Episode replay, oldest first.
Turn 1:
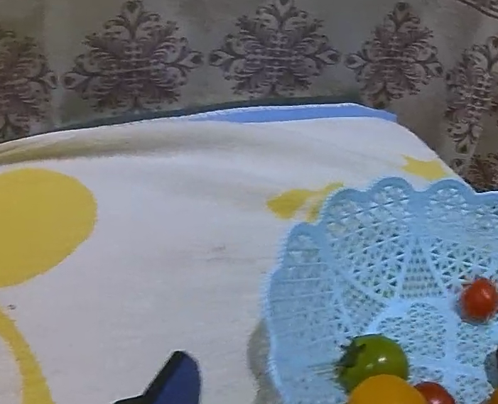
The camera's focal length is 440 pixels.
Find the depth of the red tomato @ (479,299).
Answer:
About 0.232m
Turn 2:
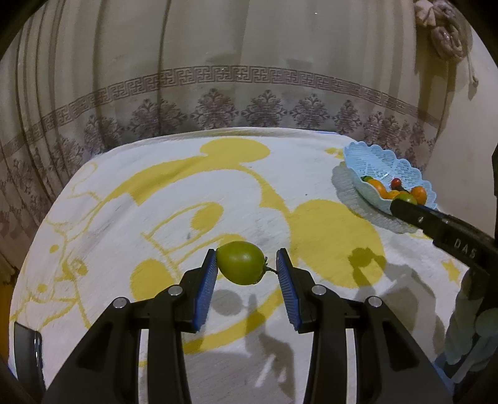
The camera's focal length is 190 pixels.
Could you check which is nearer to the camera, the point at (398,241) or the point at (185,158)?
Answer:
The point at (398,241)
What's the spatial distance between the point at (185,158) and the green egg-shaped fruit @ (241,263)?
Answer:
About 0.311m
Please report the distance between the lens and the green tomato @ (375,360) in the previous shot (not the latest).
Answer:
About 0.189m
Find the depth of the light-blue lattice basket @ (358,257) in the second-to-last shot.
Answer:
About 0.253m
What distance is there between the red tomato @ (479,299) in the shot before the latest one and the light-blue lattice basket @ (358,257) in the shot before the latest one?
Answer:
About 0.080m
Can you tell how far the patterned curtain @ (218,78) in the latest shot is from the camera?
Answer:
About 0.434m
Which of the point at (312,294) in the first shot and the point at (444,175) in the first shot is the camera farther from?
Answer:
The point at (444,175) in the first shot
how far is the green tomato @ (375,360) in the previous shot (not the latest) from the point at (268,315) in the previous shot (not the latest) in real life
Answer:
About 0.056m
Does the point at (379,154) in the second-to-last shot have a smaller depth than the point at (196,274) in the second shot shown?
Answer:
No
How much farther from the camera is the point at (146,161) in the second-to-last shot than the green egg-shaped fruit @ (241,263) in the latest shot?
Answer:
0.261m
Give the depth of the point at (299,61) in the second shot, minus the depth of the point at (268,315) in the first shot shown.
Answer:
0.244m
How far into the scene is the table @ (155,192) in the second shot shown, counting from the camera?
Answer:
About 0.284m
